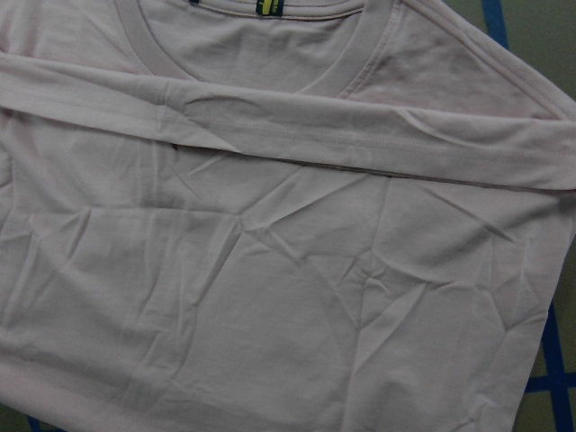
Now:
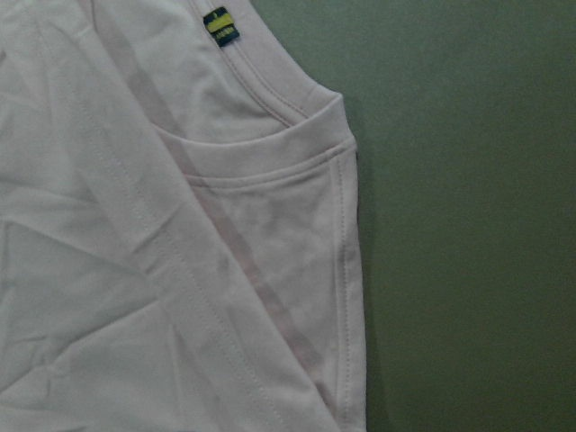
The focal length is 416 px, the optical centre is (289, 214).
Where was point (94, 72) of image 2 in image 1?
out of view
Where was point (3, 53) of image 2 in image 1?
out of view
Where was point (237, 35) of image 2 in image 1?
out of view
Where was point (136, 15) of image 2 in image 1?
out of view
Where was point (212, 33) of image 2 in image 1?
out of view
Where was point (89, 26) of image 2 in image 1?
out of view
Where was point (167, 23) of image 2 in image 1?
out of view
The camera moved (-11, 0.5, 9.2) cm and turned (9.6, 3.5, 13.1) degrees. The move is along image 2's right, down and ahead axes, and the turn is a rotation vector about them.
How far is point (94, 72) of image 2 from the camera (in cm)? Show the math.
Match in image 1: out of view, so can't triangulate
Depth: about 19.8 cm
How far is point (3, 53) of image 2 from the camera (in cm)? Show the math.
Match in image 1: out of view, so can't triangulate
Depth: about 20.6 cm
